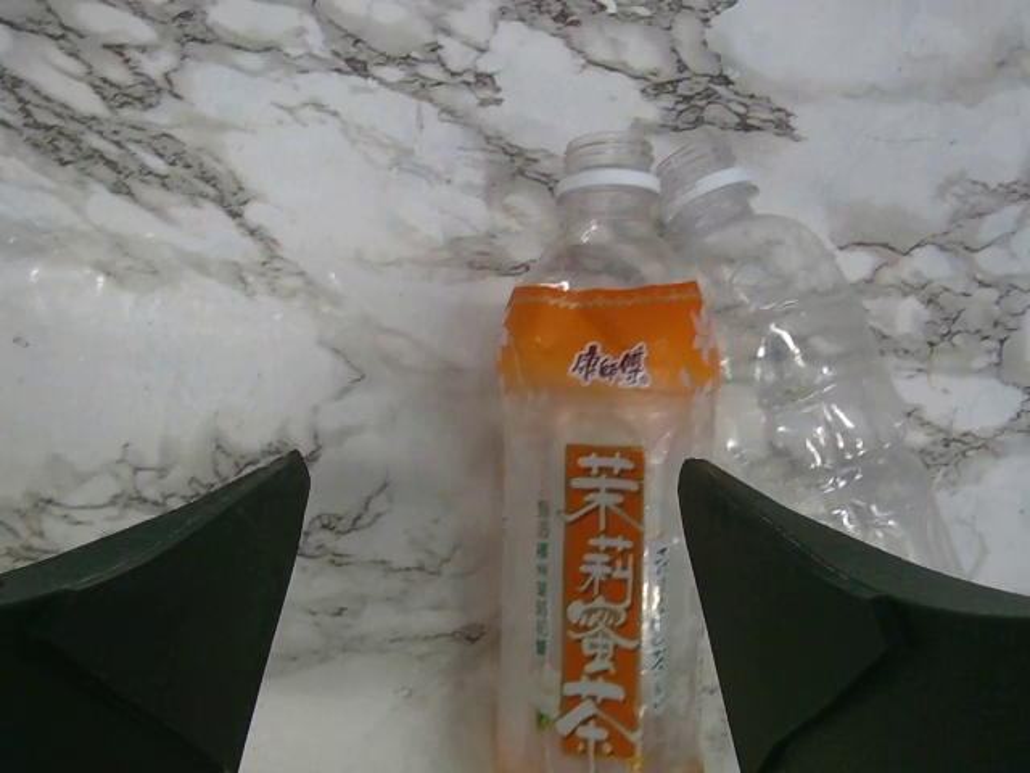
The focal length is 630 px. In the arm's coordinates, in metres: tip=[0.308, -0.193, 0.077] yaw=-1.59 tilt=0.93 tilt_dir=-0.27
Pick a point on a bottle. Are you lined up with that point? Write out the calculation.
Bottle: pixel (605, 363)
Going straight down, the gripper lands at: (439, 453)
Gap right in the picture ≈ 0.030 m
Gap up in the picture ≈ 0.027 m
Picture right, in the arm's axes = (cos(yaw), sin(yaw)) = (cos(-1.59), sin(-1.59)) = (-0.019, -1.000)
Picture up, in the arm's axes = (-sin(yaw), cos(yaw)) = (1.000, -0.019)
Move = gap right · picture right + gap up · picture up = 0.030 · (-0.019, -1.000) + 0.027 · (1.000, -0.019) = (0.026, -0.031) m
Target = tip + move = (0.308, -0.193) + (0.026, -0.031) = (0.334, -0.224) m
Distance to move = √(0.026² + (-0.031)²) = 0.040 m
Lined up (within 0.02 m)? 0.040 ≥ 0.02, so no
